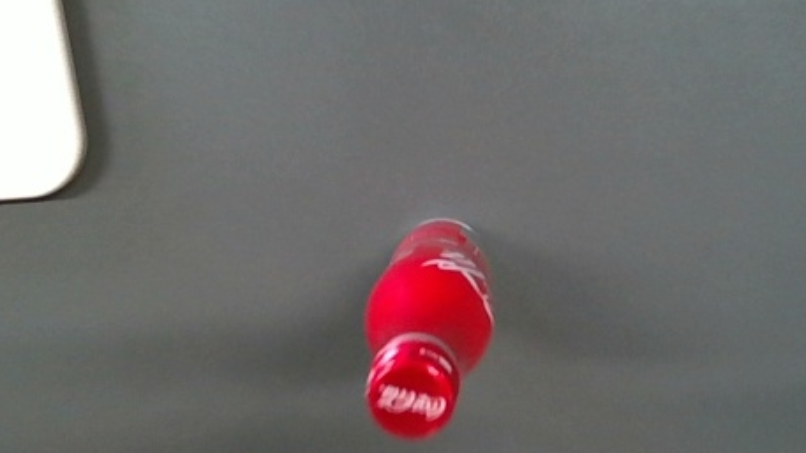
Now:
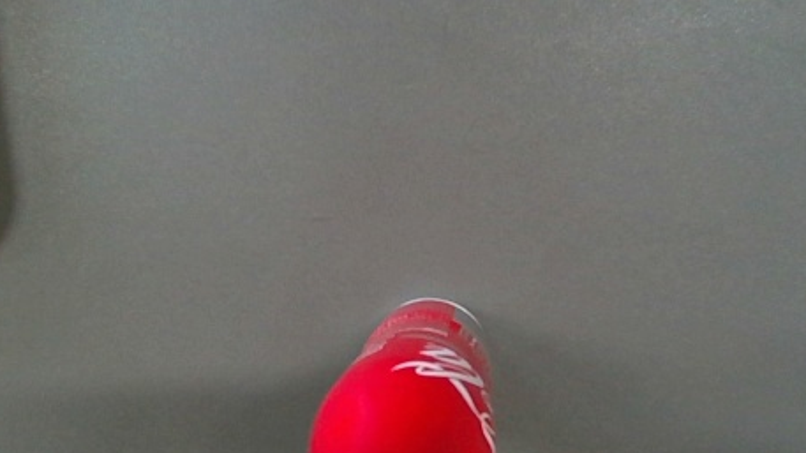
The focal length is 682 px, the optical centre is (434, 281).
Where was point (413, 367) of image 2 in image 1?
[436, 263]
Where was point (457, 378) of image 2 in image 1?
[467, 271]
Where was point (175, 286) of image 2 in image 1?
[239, 212]
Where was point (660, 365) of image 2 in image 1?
[623, 270]
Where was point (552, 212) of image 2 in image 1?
[538, 149]
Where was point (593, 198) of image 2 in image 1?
[570, 137]
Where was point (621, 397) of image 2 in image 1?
[592, 295]
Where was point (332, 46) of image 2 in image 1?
[360, 16]
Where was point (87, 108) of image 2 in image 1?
[164, 70]
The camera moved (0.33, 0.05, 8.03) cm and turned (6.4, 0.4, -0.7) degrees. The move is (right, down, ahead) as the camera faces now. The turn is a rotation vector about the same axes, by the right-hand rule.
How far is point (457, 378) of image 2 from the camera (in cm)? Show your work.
Same point in image 1: (467, 271)
Lens distortion: small
Without the rotation = (467, 271) rotated by (-6.4, -0.4, 0.7) degrees = (462, 348)
Shift in y = 348 - 378 = -30 px
Pixels from centre = 348 - 281 = 67 px
Depth = (focal length · move down - pixels from centre · move ahead) / shift = (682 · 0.05 - 67 · 8.03) / (-30) = (34.1 - 538.01) / (-30) = -503.91 / (-30) = 16.8 cm
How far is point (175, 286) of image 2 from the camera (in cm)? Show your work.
Same point in image 1: (239, 212)
Lens distortion: small
Without the rotation = (239, 212) rotated by (-6.4, -0.4, 0.7) degrees = (235, 286)
Shift in x = 235 - 175 = 60 px
Pixels from centre = 235 - 434 = -199 px
Depth = (focal length · move right - pixels from centre · move ahead) / shift = (682 · 0.33 - (-199) · 8.03) / 60 = (225.06 - (-1597.97)) / 60 = 1823.03 / 60 = 30.4 cm
